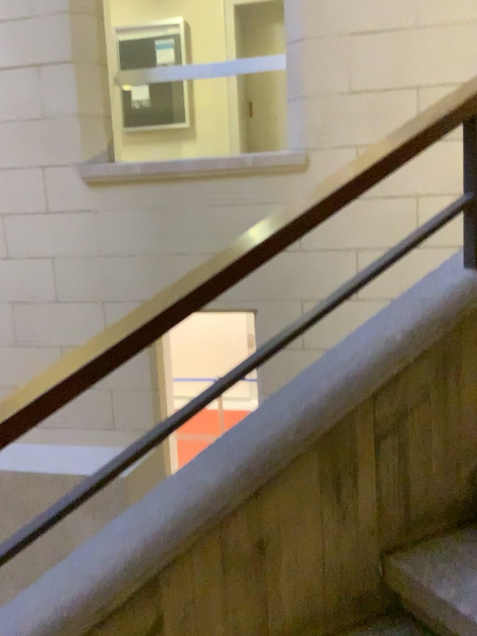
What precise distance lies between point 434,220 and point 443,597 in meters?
0.87

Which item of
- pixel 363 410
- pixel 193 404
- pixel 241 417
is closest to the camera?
pixel 193 404

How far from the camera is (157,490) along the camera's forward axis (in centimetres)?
157

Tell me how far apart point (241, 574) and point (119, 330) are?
1.93 feet

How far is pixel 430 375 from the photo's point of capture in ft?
5.49

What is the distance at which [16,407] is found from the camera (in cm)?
128

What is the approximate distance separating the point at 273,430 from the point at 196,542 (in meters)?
0.30

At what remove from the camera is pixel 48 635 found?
4.37ft

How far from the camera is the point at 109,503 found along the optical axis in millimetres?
1606

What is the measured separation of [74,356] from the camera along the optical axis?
52.6 inches

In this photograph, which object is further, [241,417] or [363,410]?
[241,417]

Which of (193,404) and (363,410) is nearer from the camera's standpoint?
(193,404)

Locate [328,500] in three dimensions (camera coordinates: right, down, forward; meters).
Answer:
(0.20, 0.41, 1.58)

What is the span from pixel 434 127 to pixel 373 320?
0.50 meters

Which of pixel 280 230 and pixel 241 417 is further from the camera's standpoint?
pixel 241 417

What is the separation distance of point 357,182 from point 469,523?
35.9 inches

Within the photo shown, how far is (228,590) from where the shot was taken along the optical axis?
1.48 meters

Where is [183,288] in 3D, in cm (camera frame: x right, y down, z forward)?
(-11, -6, 142)

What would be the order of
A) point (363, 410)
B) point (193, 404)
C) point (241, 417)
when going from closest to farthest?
point (193, 404), point (363, 410), point (241, 417)

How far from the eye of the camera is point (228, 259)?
1457 millimetres

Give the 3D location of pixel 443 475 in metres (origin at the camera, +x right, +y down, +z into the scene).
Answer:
(0.51, 0.39, 1.75)

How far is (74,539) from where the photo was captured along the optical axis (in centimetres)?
157

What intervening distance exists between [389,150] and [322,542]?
35.9 inches
